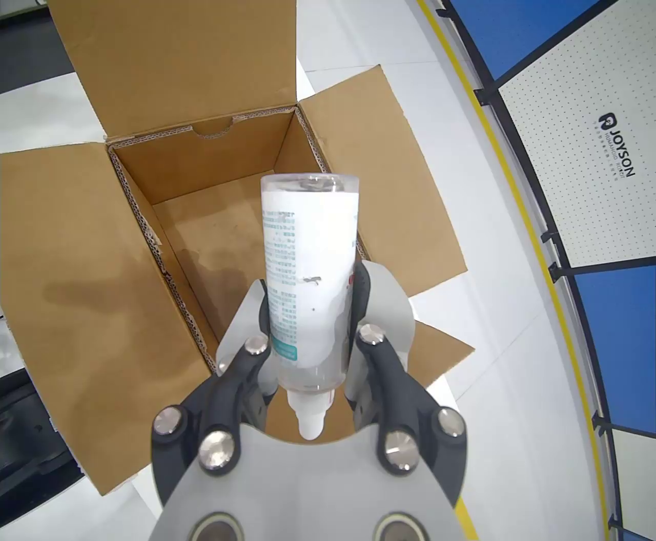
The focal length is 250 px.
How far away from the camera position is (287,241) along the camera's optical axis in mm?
88

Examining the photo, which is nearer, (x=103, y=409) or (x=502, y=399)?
(x=103, y=409)

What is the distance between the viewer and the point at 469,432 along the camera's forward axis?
1.38 meters

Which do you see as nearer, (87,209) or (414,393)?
(414,393)

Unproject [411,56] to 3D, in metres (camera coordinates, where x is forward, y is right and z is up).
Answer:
(1.545, 0.616, 1.463)

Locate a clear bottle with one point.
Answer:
[307,256]

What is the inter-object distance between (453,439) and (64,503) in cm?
98.9

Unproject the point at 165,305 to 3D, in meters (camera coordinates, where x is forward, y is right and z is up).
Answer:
(0.238, -0.150, -0.032)

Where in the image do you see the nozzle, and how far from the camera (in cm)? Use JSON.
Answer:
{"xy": [311, 425], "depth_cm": 12.0}

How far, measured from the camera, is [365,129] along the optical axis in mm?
316

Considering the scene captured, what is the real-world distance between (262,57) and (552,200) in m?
2.34

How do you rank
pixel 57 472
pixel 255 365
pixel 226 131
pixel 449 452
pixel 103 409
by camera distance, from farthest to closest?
1. pixel 57 472
2. pixel 226 131
3. pixel 103 409
4. pixel 255 365
5. pixel 449 452

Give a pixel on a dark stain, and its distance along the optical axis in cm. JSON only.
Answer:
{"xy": [231, 290], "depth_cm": 41.0}

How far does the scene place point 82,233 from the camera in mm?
210

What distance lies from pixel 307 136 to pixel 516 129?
2.25 meters

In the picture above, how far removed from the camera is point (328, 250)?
8.8 centimetres

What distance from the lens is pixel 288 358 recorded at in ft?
0.34

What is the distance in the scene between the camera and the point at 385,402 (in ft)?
0.22

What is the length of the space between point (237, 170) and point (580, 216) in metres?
2.34

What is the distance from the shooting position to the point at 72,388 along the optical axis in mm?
182
